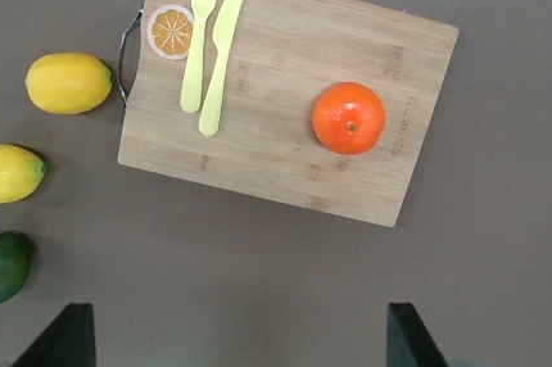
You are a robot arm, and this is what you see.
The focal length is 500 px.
Question: Would the tool's pointing direction hit within 2 inches of the orange at (347, 118)?
Answer: no

Question: how much do we translate the arm in the plane perpendicular to the gripper's axis to target the bamboo cutting board at (283, 89)
Answer in inches.
Answer: Move 1 inch to the right and 3 inches up.

Question: How far sideways must you move the gripper to be aligned with the yellow knife at (222, 57), in inches?
Answer: Roughly 2 inches to the left for the yellow knife at (222, 57).

Question: Looking at the wrist feed, should the fingers be moved up or down to point at the yellow knife at (222, 57)?
Answer: Nudge it up.

